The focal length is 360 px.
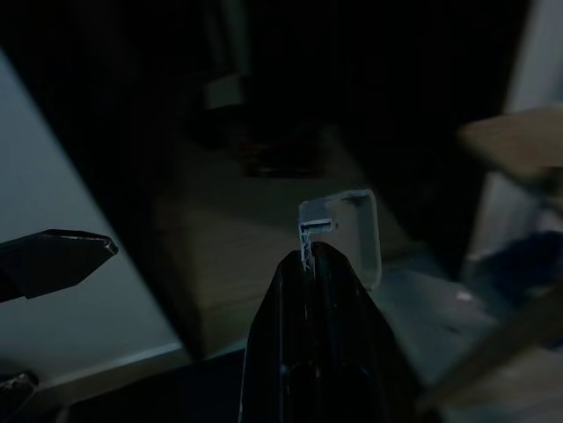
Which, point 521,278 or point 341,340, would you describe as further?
point 521,278

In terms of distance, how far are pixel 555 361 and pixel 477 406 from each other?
0.223 m

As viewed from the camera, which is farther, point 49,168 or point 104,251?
point 49,168

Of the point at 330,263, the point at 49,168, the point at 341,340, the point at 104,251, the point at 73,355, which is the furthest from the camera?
the point at 73,355

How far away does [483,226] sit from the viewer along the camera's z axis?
0.951 metres

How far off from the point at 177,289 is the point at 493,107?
0.868 metres

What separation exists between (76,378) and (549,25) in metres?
1.346

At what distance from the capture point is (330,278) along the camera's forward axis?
0.286 ft

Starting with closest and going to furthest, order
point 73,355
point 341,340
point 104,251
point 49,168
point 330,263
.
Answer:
1. point 341,340
2. point 330,263
3. point 104,251
4. point 49,168
5. point 73,355

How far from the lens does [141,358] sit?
0.918m

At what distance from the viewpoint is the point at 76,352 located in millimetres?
857

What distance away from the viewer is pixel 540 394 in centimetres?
81.7

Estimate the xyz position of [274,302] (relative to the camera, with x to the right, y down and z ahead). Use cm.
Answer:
(-0.2, 2.2, 8.1)

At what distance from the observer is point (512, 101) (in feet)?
2.629

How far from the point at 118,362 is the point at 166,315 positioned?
8.40 inches

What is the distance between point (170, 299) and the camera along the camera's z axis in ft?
2.761

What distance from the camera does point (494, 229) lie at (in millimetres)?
972

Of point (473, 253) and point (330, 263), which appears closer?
point (330, 263)

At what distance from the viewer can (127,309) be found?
819 mm

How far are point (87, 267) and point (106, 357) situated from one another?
2.933ft

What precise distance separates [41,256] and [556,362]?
1.084 meters

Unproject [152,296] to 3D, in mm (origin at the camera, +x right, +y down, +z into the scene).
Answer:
(-292, 208, 811)

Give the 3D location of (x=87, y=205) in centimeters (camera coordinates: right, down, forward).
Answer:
(-36.3, 0.1, 66.8)
